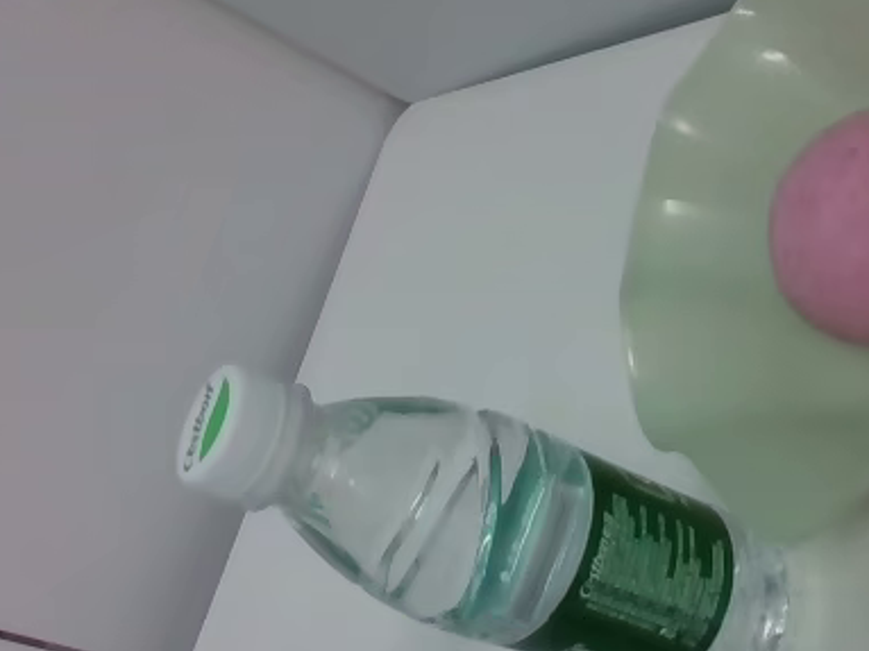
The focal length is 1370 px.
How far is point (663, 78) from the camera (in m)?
0.575
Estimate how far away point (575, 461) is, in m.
0.370
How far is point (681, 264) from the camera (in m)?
0.436
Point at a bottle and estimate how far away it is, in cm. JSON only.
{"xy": [498, 534], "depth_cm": 34.9}
